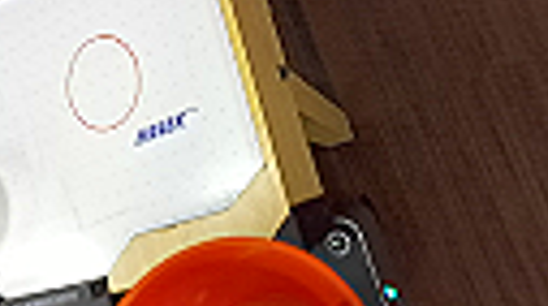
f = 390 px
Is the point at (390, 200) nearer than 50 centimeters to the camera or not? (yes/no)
no
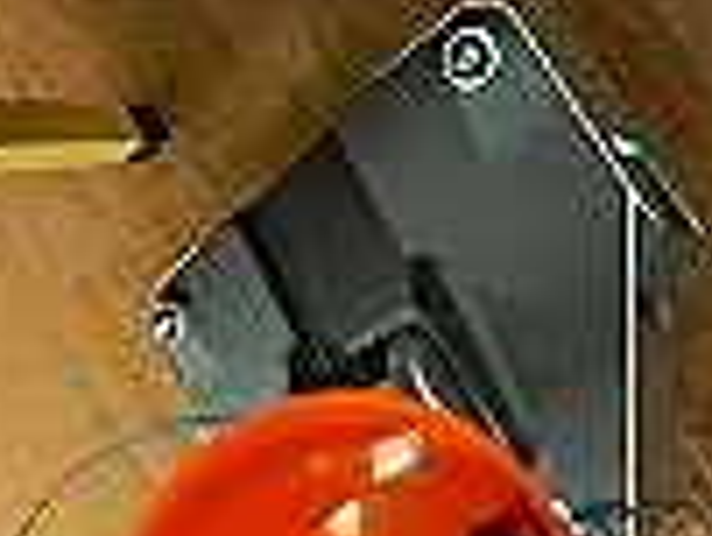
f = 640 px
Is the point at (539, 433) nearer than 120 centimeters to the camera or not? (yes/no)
yes
